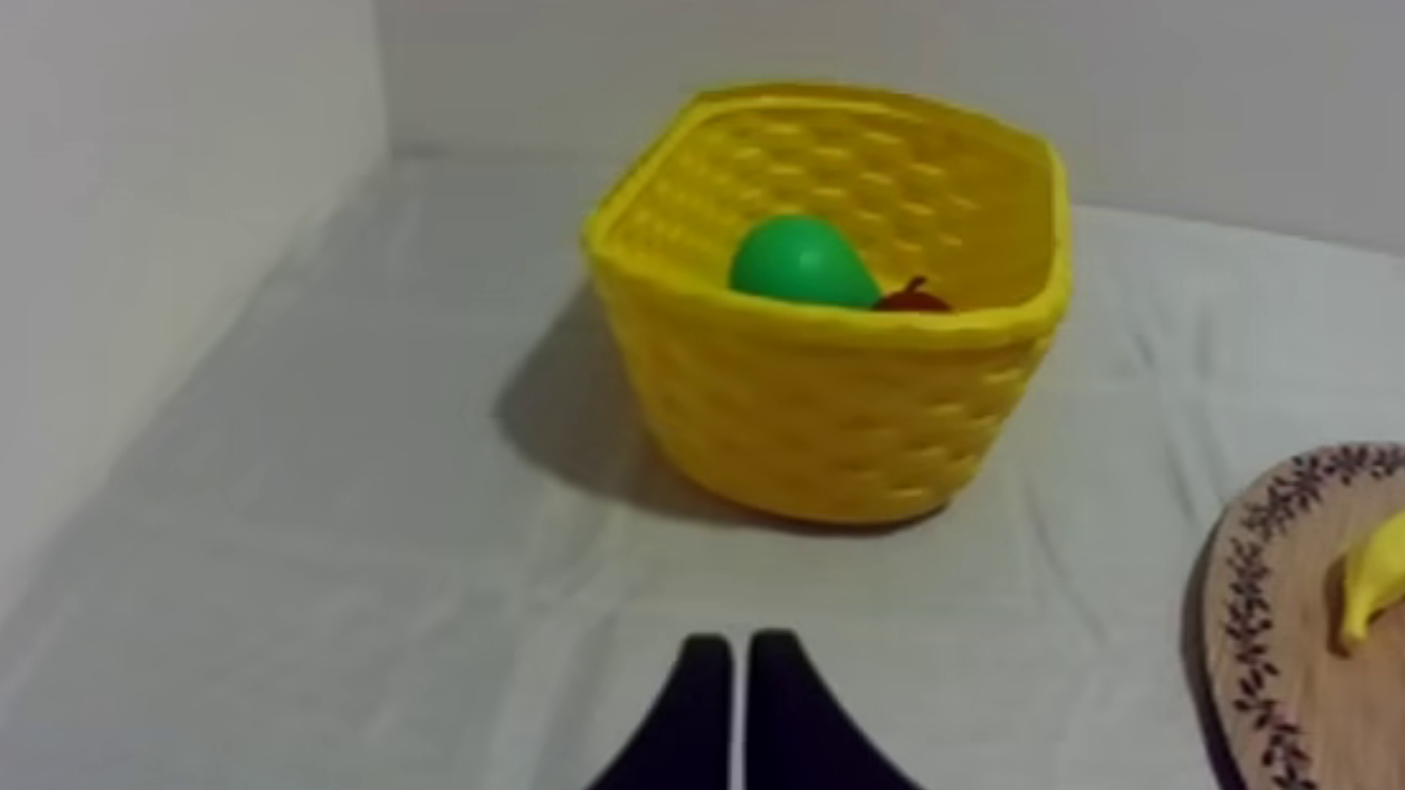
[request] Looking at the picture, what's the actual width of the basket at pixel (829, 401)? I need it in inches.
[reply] 6.7 in
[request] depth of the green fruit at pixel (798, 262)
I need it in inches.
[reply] 16.8 in
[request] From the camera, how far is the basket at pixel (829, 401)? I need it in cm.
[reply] 34.0 cm
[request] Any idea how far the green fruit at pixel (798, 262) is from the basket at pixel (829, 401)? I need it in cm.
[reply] 10.7 cm
